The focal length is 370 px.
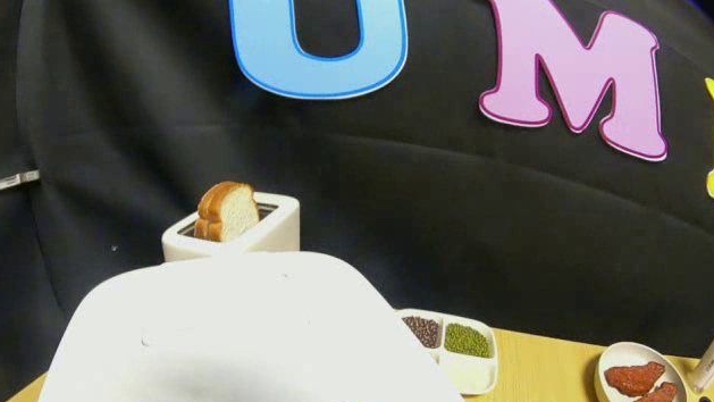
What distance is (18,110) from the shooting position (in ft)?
1.69

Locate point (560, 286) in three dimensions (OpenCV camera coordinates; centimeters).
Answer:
(35.8, 13.5, 53.8)

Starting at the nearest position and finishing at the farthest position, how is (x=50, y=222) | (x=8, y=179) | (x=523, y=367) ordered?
(x=523, y=367)
(x=8, y=179)
(x=50, y=222)

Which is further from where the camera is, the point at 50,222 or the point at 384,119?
the point at 50,222

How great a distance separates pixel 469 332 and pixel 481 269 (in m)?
0.12

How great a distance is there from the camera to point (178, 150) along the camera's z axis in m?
0.58

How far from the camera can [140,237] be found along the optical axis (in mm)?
650

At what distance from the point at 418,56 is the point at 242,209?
35.6cm

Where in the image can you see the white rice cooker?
(249,356)

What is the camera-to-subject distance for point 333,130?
21.47 inches

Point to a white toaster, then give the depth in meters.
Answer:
[274, 234], 0.445 meters

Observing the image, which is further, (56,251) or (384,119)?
(56,251)

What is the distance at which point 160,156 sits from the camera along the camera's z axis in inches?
23.29

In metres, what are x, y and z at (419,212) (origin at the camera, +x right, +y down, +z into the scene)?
(0.097, 0.018, 0.559)

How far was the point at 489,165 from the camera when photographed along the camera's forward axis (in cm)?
52.3

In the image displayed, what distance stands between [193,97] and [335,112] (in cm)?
24.2

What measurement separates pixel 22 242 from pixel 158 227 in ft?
1.17

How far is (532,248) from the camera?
54.2 cm

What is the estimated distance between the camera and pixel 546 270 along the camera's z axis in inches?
21.37
